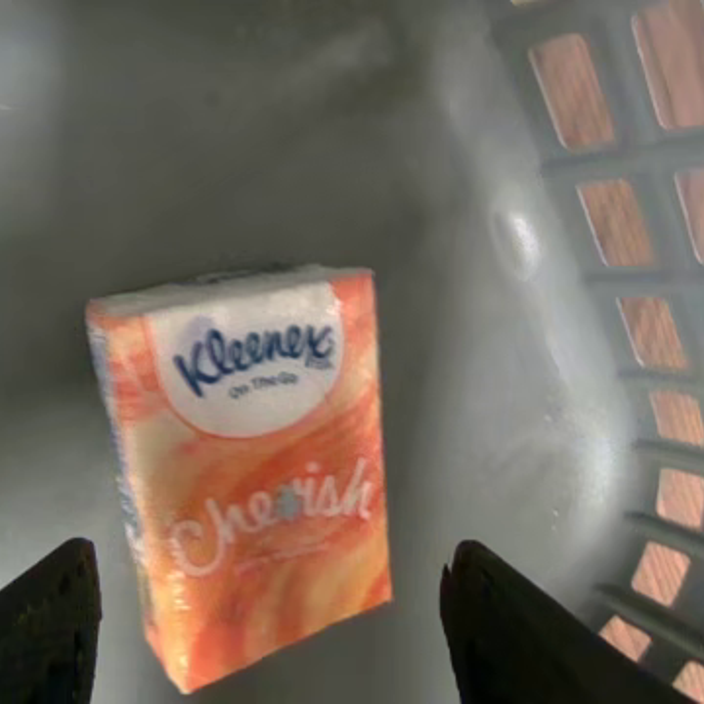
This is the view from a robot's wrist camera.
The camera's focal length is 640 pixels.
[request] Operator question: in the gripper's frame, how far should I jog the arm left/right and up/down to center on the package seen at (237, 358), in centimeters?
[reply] left by 0.4 cm and up by 2.5 cm
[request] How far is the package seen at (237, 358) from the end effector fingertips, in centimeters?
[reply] ~3.4 cm
